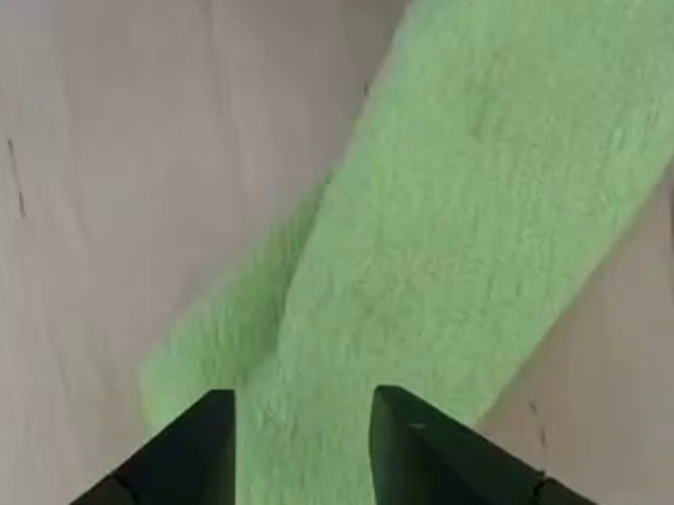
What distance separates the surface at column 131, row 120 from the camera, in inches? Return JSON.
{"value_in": 7}
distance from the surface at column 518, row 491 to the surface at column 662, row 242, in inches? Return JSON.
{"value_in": 4}
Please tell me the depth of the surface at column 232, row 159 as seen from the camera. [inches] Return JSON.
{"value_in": 7}
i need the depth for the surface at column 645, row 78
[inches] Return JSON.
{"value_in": 6}
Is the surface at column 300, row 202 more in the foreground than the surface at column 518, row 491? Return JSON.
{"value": false}
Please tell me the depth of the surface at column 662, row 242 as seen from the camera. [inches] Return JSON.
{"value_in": 7}
